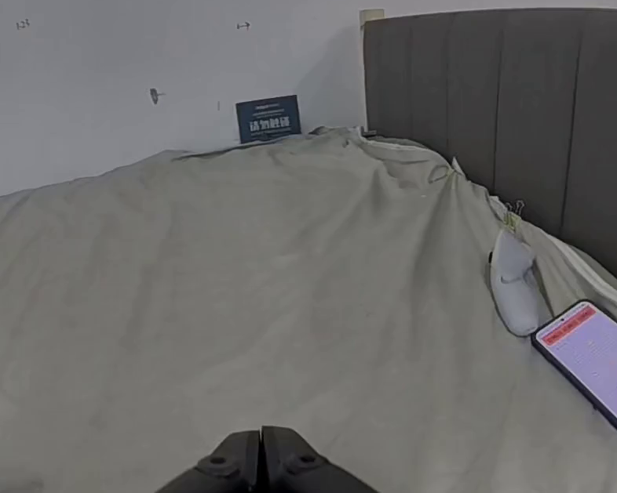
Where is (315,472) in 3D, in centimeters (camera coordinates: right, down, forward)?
(0.2, 4.5, 8.2)

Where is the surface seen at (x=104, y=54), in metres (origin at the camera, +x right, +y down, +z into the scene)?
(-0.544, -0.523, 1.050)

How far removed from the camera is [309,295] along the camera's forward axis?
49.3 cm

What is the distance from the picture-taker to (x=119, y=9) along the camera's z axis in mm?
1010

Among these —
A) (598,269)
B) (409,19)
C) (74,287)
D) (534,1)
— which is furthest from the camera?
(534,1)

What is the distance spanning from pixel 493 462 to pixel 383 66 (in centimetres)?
90.7

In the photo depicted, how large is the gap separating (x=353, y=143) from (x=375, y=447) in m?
0.73

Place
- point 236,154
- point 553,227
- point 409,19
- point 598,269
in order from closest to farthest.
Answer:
point 598,269, point 553,227, point 409,19, point 236,154

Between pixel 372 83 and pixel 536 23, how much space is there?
63.7 cm

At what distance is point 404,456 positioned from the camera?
1.003 feet

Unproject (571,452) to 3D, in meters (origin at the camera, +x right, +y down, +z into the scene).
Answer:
(0.202, 0.155, 0.280)

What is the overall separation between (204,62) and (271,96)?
0.21m

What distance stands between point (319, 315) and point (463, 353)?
152 mm

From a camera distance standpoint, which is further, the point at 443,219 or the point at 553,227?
the point at 443,219

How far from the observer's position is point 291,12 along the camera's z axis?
1.13m

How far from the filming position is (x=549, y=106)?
18.80 inches

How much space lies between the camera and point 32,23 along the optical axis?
0.96m

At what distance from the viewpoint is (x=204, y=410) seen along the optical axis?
366 millimetres

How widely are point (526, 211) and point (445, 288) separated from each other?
194 mm

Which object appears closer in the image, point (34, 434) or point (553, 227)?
point (34, 434)

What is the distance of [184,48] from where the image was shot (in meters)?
1.10

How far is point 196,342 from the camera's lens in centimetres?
44.3
